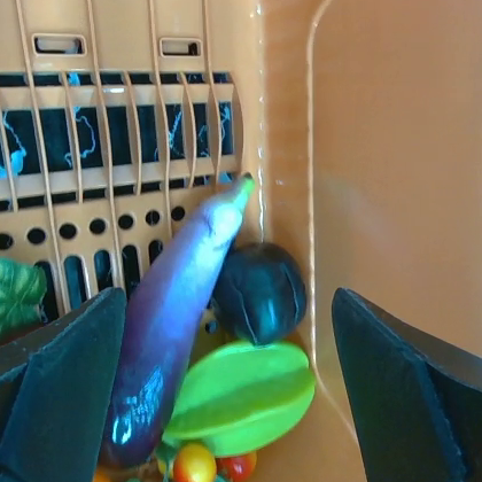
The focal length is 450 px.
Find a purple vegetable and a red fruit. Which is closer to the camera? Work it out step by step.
Purple vegetable: at (166, 304), depth: about 23.5 cm
Red fruit: at (239, 467), depth: about 27.1 cm
Compare the depths: 23.5 < 27.1
Closer: purple vegetable
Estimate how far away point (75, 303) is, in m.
0.249
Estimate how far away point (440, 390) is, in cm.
7.5
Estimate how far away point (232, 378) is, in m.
0.261
